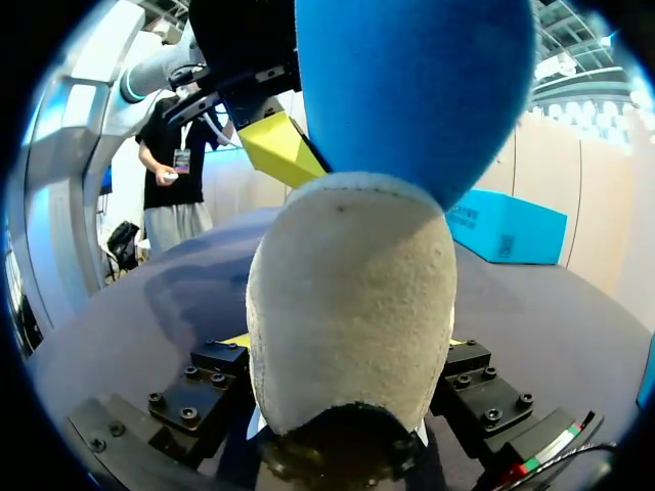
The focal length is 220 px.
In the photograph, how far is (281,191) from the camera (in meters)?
1.897

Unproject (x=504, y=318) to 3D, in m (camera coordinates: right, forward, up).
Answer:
(0.185, 0.186, -0.077)

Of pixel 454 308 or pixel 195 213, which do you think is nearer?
pixel 454 308

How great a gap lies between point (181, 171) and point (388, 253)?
1155mm

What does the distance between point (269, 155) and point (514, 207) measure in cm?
45.2

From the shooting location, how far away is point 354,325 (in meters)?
0.049

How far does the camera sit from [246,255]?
32.9 centimetres

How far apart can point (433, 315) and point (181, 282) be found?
28.8cm

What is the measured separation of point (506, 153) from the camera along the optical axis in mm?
1392

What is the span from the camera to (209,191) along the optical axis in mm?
1809

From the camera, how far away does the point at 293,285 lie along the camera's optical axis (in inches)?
2.07

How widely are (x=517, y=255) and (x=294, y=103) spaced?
206.7 centimetres

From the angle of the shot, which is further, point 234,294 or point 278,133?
point 234,294

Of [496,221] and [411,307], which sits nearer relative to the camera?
[411,307]

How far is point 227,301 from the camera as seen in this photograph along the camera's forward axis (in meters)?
0.201

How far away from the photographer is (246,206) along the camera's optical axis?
1.905m

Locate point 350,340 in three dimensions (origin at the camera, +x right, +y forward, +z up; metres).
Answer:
(0.002, 0.049, -0.021)

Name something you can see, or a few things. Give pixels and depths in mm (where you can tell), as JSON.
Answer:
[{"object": "shoe", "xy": [353, 296], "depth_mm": 50}, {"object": "blue insole", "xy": [421, 92]}]
